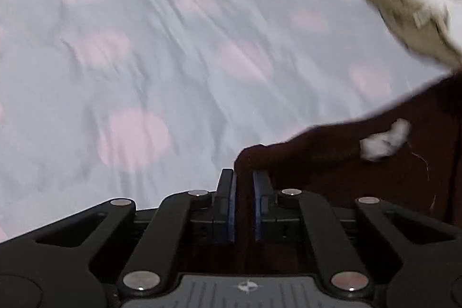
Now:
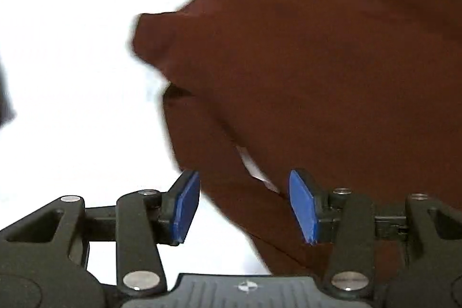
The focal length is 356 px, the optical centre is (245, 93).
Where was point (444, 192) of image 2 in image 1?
out of view
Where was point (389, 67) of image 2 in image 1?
hidden
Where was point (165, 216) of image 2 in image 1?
on the gripper
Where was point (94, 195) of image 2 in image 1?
out of view
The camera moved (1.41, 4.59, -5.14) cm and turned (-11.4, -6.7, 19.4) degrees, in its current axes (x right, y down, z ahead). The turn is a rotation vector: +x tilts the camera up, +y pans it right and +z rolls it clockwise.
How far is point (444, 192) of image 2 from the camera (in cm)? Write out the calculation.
Match in image 1: out of view, so can't triangulate
Depth by eye ≈ 25.8 cm
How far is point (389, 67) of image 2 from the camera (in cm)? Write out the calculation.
Match in image 1: hidden, so can't triangulate
Depth by eye ≈ 33.9 cm
